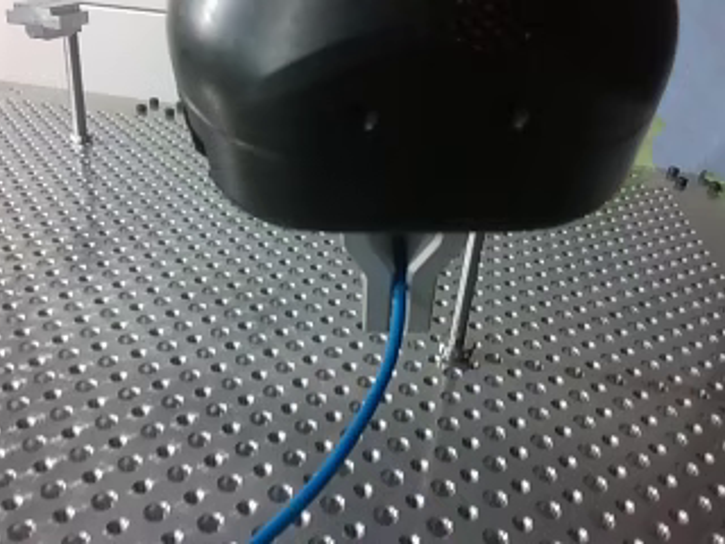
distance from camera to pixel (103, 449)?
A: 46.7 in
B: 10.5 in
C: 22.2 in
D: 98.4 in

B

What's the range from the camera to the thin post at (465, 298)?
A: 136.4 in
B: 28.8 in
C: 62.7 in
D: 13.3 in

D

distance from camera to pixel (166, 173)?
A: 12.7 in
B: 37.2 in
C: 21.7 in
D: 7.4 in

C

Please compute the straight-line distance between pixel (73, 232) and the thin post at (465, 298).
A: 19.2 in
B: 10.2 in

B

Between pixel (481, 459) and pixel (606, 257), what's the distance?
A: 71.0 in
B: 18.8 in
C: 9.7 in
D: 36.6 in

C

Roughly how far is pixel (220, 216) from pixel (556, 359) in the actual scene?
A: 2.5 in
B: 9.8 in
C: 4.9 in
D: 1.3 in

B

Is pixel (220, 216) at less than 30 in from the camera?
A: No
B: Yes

B

